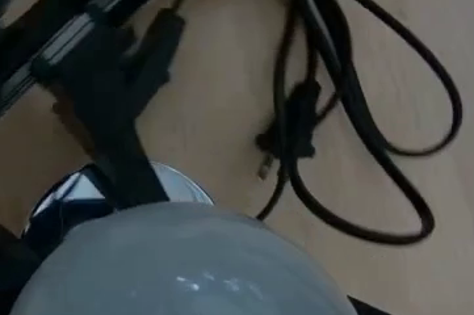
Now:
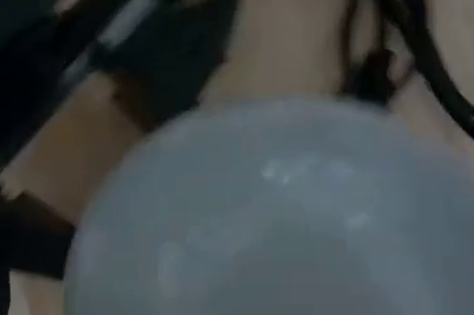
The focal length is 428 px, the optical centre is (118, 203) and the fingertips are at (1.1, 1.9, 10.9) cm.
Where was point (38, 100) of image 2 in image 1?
out of view
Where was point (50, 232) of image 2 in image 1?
out of view
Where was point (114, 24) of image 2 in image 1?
[56, 41]
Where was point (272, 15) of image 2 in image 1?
[214, 39]
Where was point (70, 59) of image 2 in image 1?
[10, 72]
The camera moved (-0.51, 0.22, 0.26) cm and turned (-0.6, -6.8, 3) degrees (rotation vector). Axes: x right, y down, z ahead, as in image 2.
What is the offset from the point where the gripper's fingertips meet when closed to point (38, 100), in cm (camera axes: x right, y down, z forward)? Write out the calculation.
Match in image 1: out of view, so can't triangulate
Depth by eye ≈ 11.8 cm
Right of the camera = (x - centre x) · depth / focal length = (38 - 118) · 11.8 / 428 = -2.2 cm
Down from the camera = (y - centre y) · depth / focal length = (100 - 203) · 11.8 / 428 = -2.8 cm
Offset = (right, down, depth) - fingertips = (-2.2, -2.8, 11.8) - (1.1, 1.9, 10.9) = (-3.3, -4.7, 0.9) cm
Would closing now pinch that exact spot? no
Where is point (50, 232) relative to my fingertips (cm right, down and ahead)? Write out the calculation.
Match in image 1: out of view, so can't triangulate
Depth by eye ≈ 12.3 cm
Right of the camera = (x - centre x) · depth / focal length = (50 - 118) · 12.3 / 428 = -2.0 cm
Down from the camera = (y - centre y) · depth / focal length = (232 - 203) · 12.3 / 428 = 0.8 cm
Offset = (right, down, depth) - fingertips = (-2.0, 0.8, 12.3) - (1.1, 1.9, 10.9) = (-3.1, -1.1, 1.4) cm
Would closing now pinch that exact spot? no
